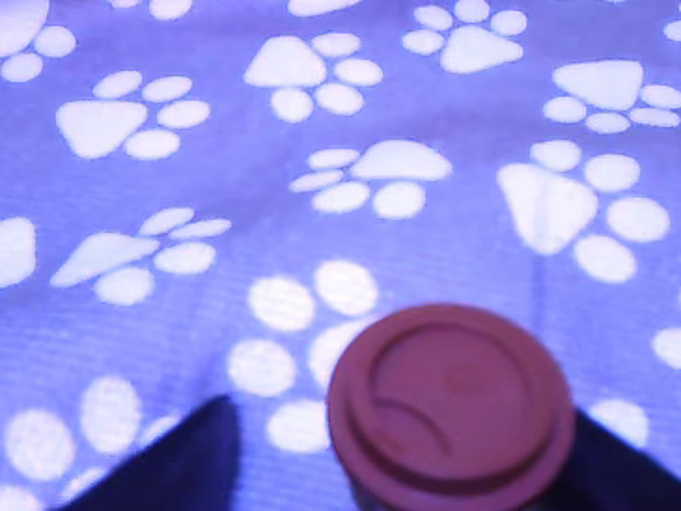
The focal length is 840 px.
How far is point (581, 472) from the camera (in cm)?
10.1
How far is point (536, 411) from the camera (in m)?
0.11
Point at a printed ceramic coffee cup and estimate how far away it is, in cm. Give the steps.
Position in the image: (448, 405)
Edge pixels: (346, 353), (536, 497)
Apparent size = sqrt((536 - 346)^2 + (497 - 353)^2) = 238 px
Real size ≈ 3.1 cm
Distance from the camera = focal length * real size / apparent size = 840 * 3.1 / 238 = 10.9 cm
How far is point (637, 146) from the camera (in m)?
0.18
